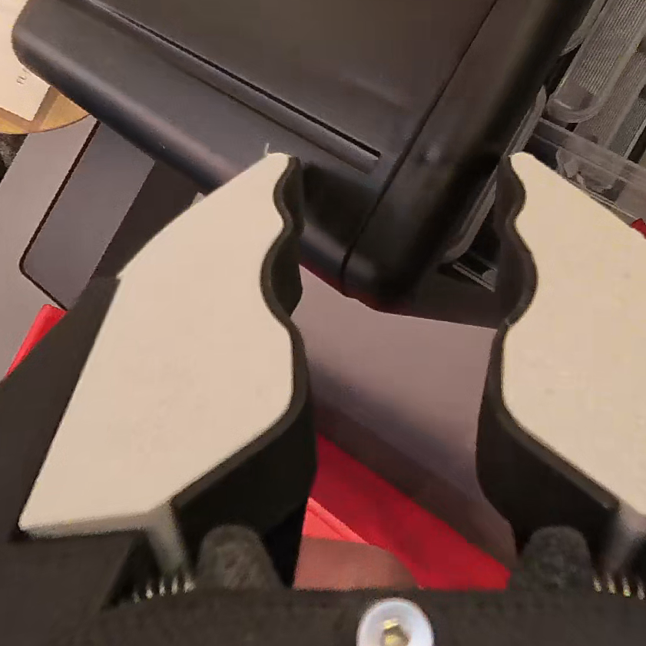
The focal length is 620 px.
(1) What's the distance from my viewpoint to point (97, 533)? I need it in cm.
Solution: 6.8 centimetres
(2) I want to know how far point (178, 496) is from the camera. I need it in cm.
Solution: 7.0 centimetres
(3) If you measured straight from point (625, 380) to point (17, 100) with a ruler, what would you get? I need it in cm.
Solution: 25.1 centimetres
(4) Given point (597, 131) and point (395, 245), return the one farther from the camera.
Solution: point (597, 131)
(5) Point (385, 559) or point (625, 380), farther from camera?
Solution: point (385, 559)
